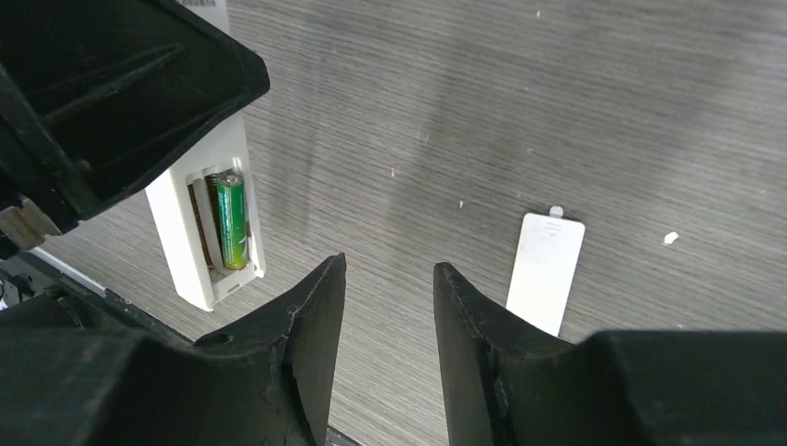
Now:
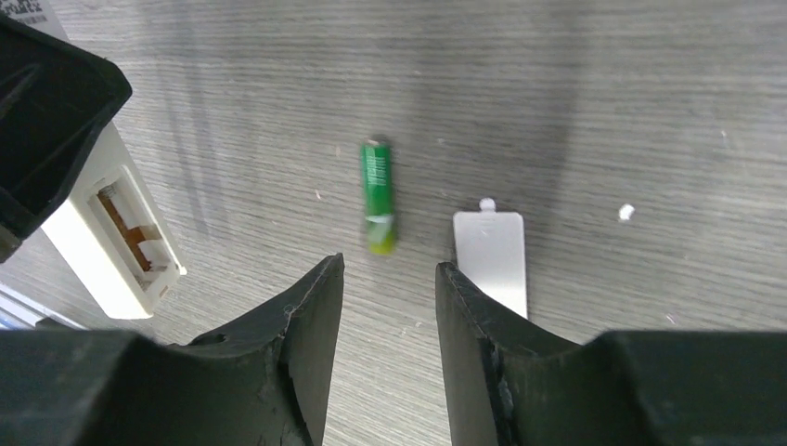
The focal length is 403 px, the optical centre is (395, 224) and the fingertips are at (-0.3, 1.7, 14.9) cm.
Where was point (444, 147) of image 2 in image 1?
[531, 156]
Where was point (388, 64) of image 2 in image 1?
[499, 75]
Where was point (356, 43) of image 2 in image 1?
[476, 50]
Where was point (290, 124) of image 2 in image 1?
[385, 104]
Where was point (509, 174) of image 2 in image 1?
[582, 189]
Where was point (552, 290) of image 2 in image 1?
[591, 291]
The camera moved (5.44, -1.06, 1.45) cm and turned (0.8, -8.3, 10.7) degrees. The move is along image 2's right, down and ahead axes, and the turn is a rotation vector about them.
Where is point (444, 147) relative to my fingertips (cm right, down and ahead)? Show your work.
Same point in image 1: (531, 156)
Lens distortion: small
Without the rotation = (531, 156) rotated by (-0.8, 8.3, -10.7) degrees = (583, 127)
Parallax in x = 583 - 444 = 139 px
Pixels from centre = 583 - 395 = 188 px
Depth = (focal length × move right - pixels from centre × move ahead) / parallax = (403 × 5.44 - 188 × 1.45) / 139 = (2192.32 - 272.6) / 139 = 1919.72 / 139 = 13.8 cm
Right of the camera = (x - centre x) × depth / focal length = (444 - 395) × 13.8 / 403 = 1.7 cm
Down from the camera = (y - centre y) × depth / focal length = (147 - 224) × 13.8 / 403 = -2.6 cm
Offset = (right, down, depth) - fingertips = (1.7, -2.6, 13.8) - (-0.3, 1.7, 14.9) = (2.0, -4.3, -1.1) cm
Is that point where the fingertips would close? no
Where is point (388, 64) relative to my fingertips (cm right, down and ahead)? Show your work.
Same point in image 1: (499, 75)
Lens distortion: small
Without the rotation = (499, 75) rotated by (-0.8, 8.3, -10.7) degrees = (532, 52)
Parallax in x = 532 - 388 = 144 px
Pixels from centre = 532 - 395 = 137 px
Depth = (focal length × move right - pixels from centre × move ahead) / parallax = (403 × 5.44 - 137 × 1.45) / 144 = (2192.32 - 198.65) / 144 = 1993.67 / 144 = 13.8 cm
Right of the camera = (x - centre x) × depth / focal length = (388 - 395) × 13.8 / 403 = -0.2 cm
Down from the camera = (y - centre y) × depth / focal length = (64 - 224) × 13.8 / 403 = -5.5 cm
Offset = (right, down, depth) - fingertips = (-0.2, -5.5, 13.8) - (-0.3, 1.7, 14.9) = (0.1, -7.2, -1.1) cm
Is that point where the fingertips would close? no
